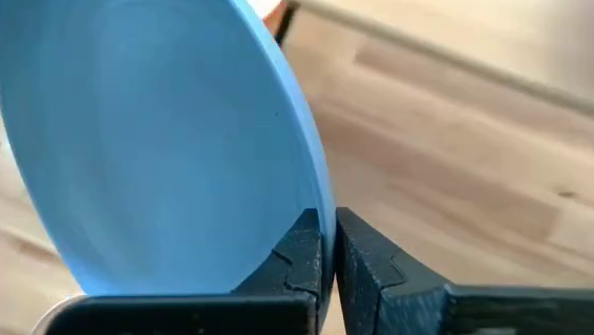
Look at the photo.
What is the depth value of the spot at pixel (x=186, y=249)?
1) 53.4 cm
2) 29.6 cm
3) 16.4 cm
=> 3
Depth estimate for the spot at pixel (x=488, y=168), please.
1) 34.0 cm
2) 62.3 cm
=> 1
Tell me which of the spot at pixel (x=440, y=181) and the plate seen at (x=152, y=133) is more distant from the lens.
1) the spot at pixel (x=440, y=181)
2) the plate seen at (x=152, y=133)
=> 1
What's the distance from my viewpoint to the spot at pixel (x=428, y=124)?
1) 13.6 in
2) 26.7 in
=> 1
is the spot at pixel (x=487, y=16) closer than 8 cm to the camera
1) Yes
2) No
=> 2
